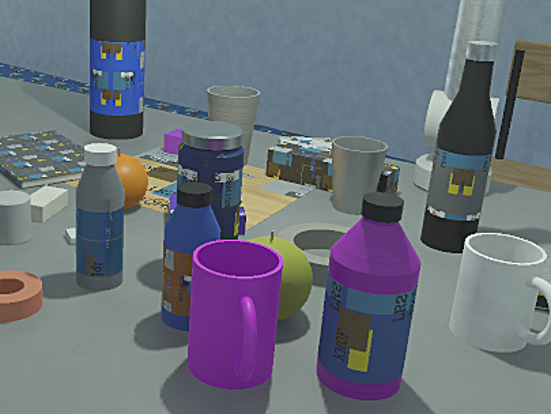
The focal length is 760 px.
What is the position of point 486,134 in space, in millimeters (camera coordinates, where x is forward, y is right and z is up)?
(848, 223, 78)

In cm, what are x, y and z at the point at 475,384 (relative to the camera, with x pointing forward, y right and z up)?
(64.5, 16.0, -14.4)

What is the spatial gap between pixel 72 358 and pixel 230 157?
0.238 m

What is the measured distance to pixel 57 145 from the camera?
1.113 meters

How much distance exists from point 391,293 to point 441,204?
0.328m

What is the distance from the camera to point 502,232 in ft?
3.177

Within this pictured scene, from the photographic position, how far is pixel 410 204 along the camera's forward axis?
1031 mm

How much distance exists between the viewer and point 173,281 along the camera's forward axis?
26.02 inches

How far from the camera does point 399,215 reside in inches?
22.74

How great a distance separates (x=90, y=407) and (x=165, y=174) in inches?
21.22

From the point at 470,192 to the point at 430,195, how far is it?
0.146 ft

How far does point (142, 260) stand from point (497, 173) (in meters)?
1.890

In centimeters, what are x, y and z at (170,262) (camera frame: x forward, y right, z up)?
(65.7, -9.1, -4.8)

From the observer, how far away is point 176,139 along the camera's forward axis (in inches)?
45.00

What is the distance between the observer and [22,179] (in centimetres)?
96.4

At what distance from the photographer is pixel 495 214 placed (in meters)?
1.025

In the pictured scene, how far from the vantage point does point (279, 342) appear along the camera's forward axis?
674 millimetres
